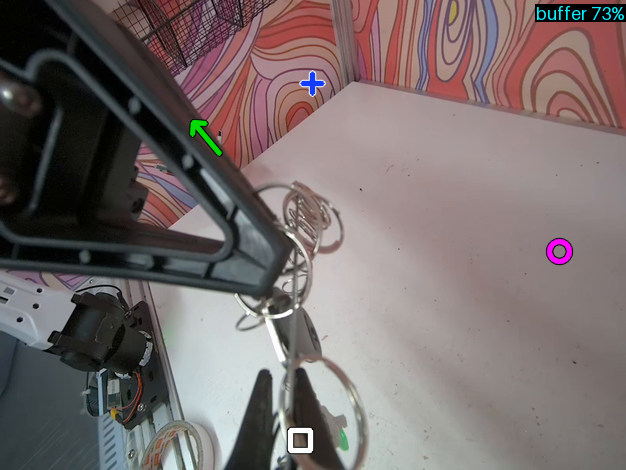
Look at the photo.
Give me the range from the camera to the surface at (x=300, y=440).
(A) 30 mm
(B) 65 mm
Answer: B
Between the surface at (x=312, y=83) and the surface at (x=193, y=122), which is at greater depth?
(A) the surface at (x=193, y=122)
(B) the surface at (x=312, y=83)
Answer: B
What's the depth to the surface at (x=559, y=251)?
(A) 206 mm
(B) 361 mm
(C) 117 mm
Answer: B
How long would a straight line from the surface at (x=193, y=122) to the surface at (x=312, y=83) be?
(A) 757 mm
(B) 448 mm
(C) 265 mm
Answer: A
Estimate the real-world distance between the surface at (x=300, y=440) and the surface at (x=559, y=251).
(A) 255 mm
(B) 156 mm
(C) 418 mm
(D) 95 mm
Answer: C
